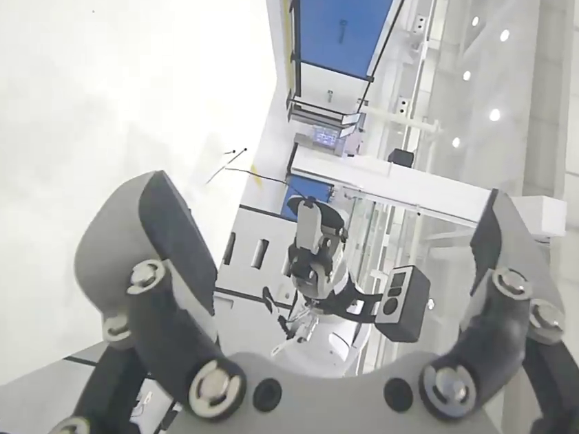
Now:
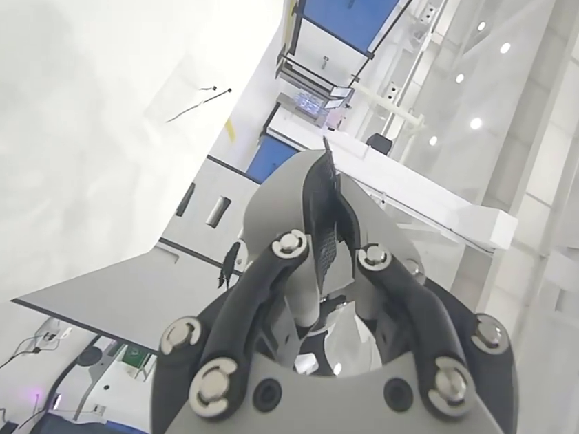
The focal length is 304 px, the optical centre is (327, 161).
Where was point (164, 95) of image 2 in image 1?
[197, 165]
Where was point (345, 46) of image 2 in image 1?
[345, 76]
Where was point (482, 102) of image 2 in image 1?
[496, 93]
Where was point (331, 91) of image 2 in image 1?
[342, 120]
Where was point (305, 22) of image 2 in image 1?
[304, 65]
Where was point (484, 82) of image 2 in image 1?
[493, 72]
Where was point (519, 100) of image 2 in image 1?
[534, 81]
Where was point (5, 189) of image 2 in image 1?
hidden
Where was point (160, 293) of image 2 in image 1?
[224, 342]
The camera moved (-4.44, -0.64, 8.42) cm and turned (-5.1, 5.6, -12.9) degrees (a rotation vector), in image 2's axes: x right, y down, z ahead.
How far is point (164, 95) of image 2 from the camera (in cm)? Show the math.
Same point in image 1: (197, 165)
Lens distortion: small
Corrected for the turn = (197, 165) rotated by (5.1, -5.6, 12.9) degrees = (165, 103)
Disparity in y = 103 - 95 = 8 px, too small to triangulate
Estimated depth ≈ 39.0 cm
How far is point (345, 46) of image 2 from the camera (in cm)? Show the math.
Same point in image 1: (345, 76)
Lens distortion: small
Corrected for the turn = (345, 76) rotated by (5.1, -5.6, 12.9) degrees = (338, 50)
Disparity in x = 338 - 345 = -7 px, too small to triangulate
Estimated depth ≈ 259.9 cm
